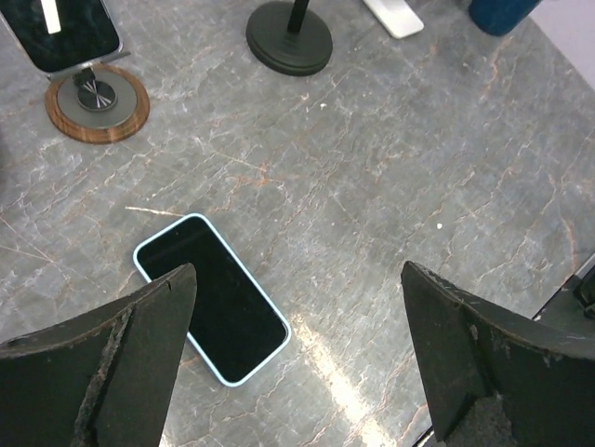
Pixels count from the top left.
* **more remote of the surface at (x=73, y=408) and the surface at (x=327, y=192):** the surface at (x=327, y=192)
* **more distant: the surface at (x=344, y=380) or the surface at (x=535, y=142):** the surface at (x=535, y=142)
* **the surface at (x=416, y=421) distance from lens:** 0.347 metres
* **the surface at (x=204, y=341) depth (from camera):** 0.309 metres
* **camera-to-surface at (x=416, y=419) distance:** 0.347 metres
